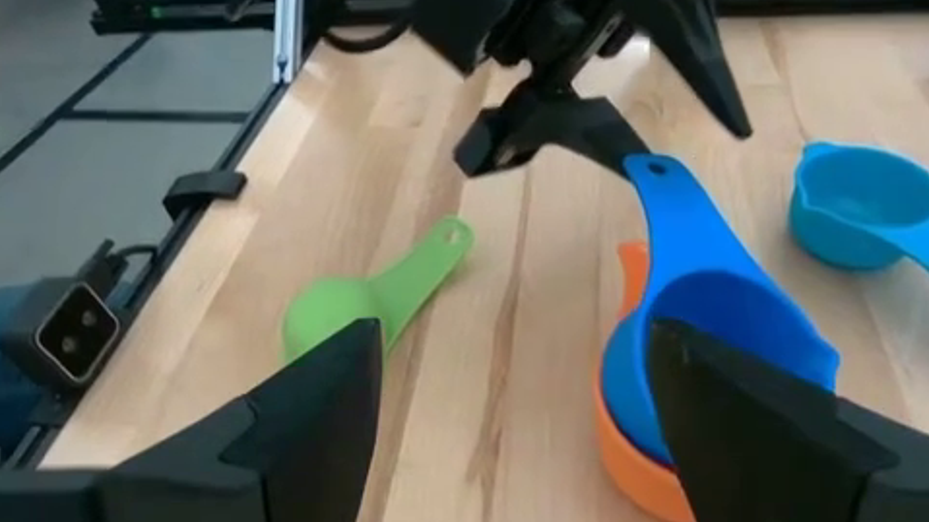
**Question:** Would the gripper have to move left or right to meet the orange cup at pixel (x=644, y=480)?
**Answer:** right

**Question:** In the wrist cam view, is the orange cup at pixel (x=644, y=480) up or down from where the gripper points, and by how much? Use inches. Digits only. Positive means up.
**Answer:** -4.5

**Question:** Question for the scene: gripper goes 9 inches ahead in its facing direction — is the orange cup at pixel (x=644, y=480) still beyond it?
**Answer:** no

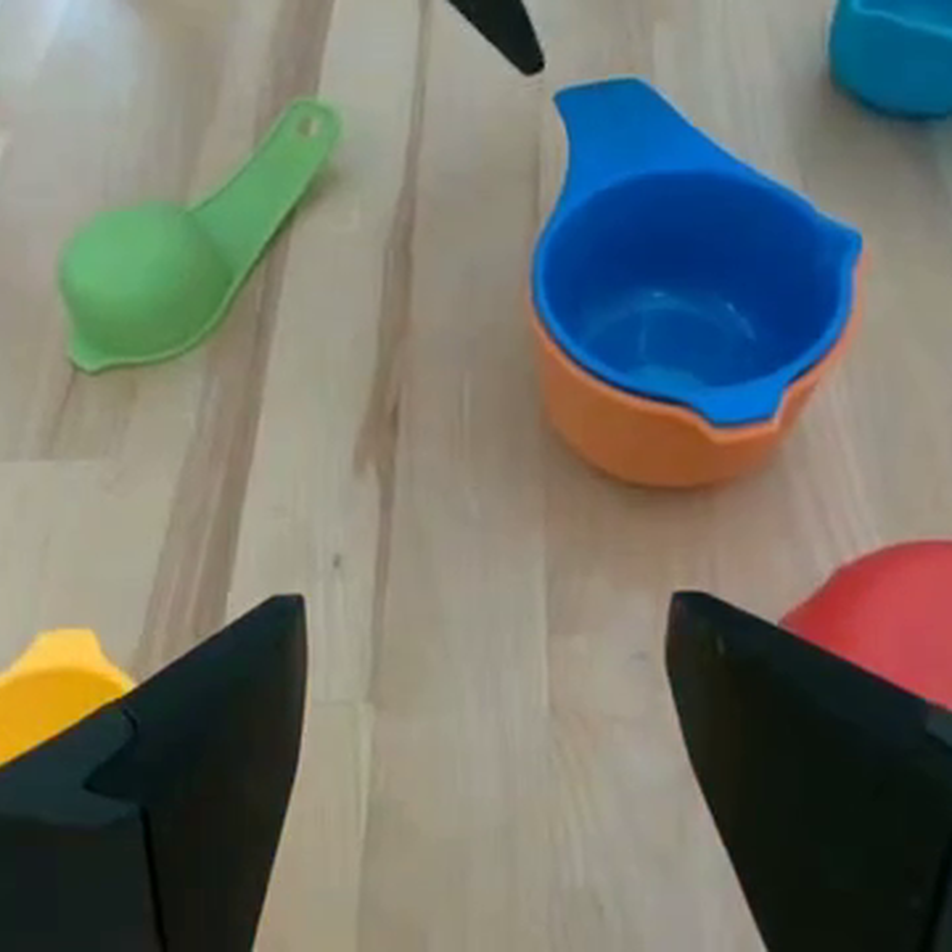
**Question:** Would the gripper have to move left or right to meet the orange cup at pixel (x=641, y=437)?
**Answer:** right

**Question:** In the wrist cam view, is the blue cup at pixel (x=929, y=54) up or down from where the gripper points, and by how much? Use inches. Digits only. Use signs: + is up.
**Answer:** 3.5

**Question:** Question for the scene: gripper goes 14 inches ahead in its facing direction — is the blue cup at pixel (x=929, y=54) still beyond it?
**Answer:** no

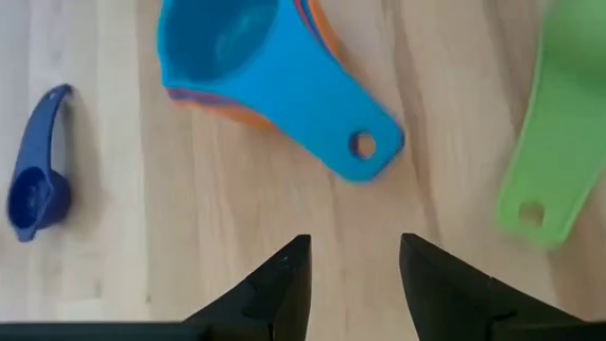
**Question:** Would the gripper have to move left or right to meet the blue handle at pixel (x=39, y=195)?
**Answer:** left

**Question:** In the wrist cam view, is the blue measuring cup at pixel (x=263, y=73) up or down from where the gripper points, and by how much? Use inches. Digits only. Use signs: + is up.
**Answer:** 2.1

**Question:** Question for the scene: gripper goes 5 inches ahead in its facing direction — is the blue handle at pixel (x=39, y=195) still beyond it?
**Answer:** yes

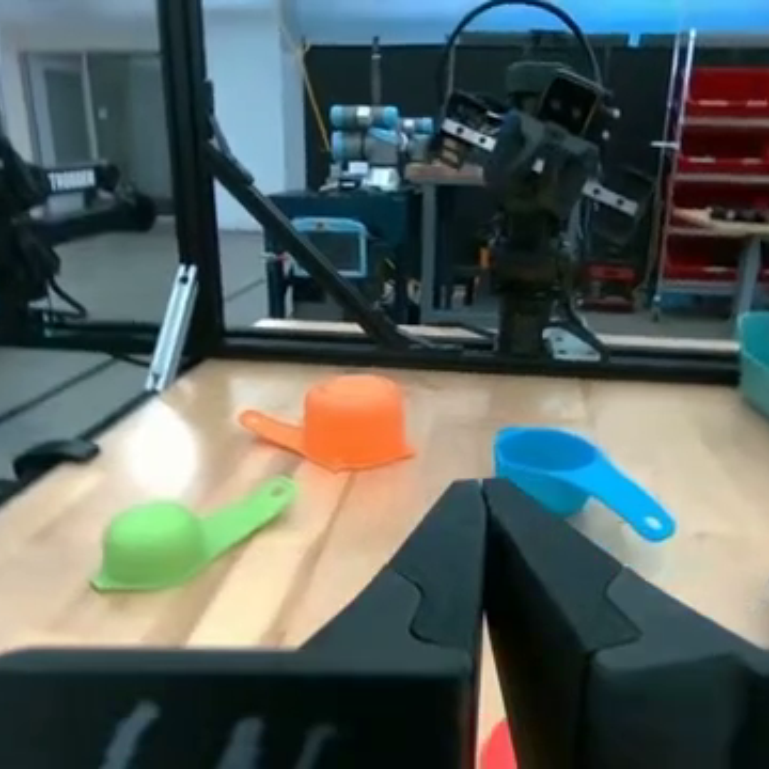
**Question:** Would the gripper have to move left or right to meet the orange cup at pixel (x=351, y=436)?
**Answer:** left

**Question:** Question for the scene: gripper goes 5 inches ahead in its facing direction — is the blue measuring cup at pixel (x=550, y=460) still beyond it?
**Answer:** yes

